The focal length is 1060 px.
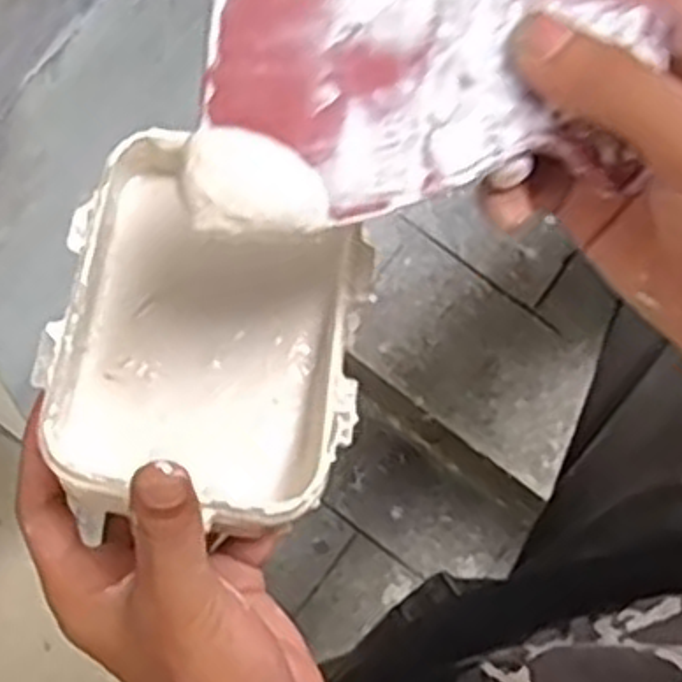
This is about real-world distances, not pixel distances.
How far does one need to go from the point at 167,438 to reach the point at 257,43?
0.458 ft

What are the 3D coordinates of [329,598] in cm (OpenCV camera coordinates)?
(-1.5, 28.8, 119.0)

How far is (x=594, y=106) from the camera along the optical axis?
295mm

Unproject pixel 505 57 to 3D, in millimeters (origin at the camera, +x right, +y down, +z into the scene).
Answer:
(45, -80, 307)

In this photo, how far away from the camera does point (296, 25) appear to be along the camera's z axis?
30.4cm

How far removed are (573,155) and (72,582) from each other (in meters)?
0.21

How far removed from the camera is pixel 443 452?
125.3cm

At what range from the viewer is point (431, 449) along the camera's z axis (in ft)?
4.11

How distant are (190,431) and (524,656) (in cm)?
13.1

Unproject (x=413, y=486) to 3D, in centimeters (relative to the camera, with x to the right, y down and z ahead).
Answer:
(8.1, 16.7, 124.0)

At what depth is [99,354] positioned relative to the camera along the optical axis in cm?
37.6

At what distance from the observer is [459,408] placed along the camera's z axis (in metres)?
1.11

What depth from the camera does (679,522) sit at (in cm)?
53.2

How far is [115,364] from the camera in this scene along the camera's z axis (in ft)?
1.23

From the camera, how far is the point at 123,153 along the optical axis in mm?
381

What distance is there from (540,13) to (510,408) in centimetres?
83.0
